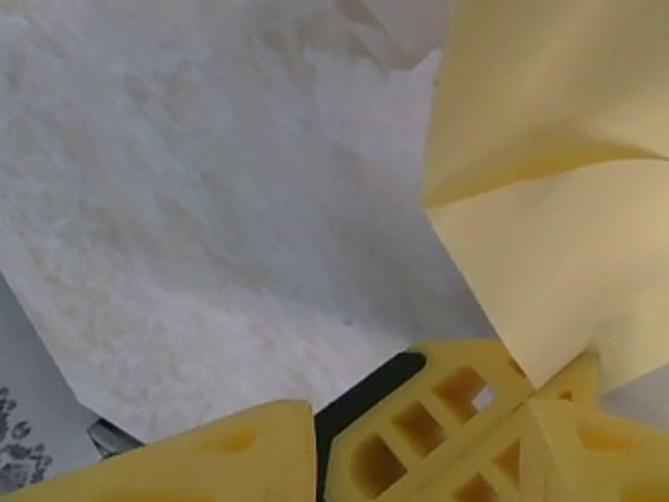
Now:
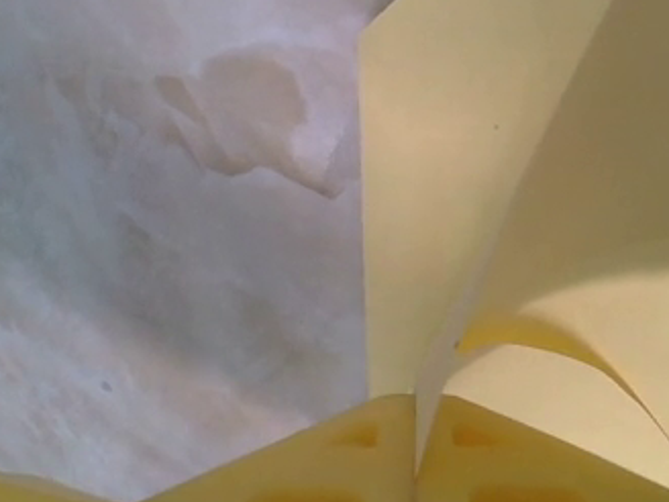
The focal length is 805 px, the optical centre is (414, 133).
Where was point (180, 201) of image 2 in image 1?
[375, 110]
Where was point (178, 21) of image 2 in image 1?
out of view
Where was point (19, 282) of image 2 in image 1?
[262, 243]
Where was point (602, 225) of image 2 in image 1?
out of view
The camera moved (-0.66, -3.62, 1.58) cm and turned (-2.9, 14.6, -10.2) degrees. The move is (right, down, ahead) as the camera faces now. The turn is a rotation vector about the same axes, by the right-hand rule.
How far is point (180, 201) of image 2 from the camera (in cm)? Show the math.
Same point in image 1: (375, 110)
Lens distortion: small
Without the rotation = (375, 110) rotated by (2.9, -14.6, 10.2) degrees = (172, 41)
Disparity in y = 41 - 201 = -160 px
Pixels from centre = 41 - 133 = -92 px
Depth = (focal length * move down - pixels from centre * move ahead) / disparity = (805 * (-3.62) - (-92) * 1.58) / (-160) = (-2914.1 - (-145.36)) / (-160) = -2768.74 / (-160) = 17.3 cm
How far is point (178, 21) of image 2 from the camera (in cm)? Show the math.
Same point in image 1: out of view, so can't triangulate
Depth by eye: about 15.0 cm
